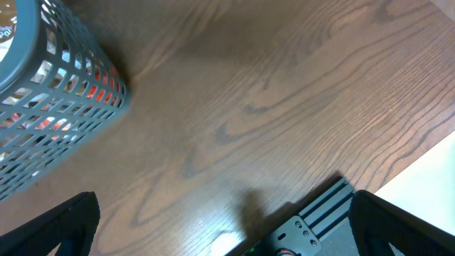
1. I want to know the distance between the gripper fingertips and the basket near 64,89. Use inches. Round it. Format: JSON
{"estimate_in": 11}
